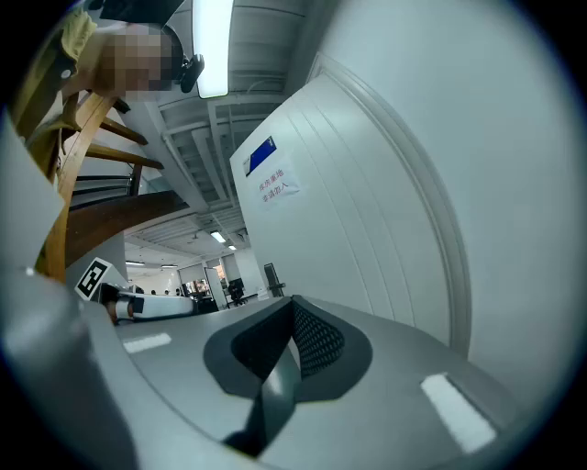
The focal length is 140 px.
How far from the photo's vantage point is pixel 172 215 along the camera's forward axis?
1.881 metres

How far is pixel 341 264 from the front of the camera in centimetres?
56.1

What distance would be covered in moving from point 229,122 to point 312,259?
50.02 inches

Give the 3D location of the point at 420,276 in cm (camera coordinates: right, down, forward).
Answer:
(46.3, 16.5, 39.0)

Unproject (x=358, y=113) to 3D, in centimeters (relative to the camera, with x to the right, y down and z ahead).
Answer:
(28.3, -52.2, 46.9)

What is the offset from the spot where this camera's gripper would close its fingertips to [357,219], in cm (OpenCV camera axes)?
(25.6, -10.0, 41.2)

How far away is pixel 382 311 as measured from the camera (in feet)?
1.530

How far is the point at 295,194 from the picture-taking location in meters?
0.665

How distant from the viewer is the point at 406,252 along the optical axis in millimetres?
421

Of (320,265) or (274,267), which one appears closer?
(320,265)

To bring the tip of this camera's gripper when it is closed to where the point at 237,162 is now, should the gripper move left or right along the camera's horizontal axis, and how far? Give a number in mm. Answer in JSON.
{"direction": "left", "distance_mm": 411}

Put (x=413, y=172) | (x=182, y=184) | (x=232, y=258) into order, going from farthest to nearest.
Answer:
1. (x=232, y=258)
2. (x=182, y=184)
3. (x=413, y=172)

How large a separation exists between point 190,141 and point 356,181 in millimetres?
1683

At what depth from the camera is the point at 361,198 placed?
0.503 meters

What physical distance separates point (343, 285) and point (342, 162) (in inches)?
20.83

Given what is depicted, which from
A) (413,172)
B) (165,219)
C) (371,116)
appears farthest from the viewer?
(165,219)

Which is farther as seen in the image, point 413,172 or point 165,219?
point 165,219

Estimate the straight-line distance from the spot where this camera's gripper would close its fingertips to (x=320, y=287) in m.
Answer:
0.569

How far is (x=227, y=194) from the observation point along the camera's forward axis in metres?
2.091

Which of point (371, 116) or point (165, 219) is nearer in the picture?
point (371, 116)

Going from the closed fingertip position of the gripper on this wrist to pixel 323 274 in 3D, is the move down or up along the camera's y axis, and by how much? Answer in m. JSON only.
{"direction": "down", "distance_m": 0.144}

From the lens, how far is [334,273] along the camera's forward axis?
58.0 centimetres

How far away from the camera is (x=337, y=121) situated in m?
0.524

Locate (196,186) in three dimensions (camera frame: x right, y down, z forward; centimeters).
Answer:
(-138.2, -63.8, 168.7)

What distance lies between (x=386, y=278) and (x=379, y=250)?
116mm

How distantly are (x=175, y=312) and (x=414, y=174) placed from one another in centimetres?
68.7

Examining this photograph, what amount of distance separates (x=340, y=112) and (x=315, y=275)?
2.555 feet
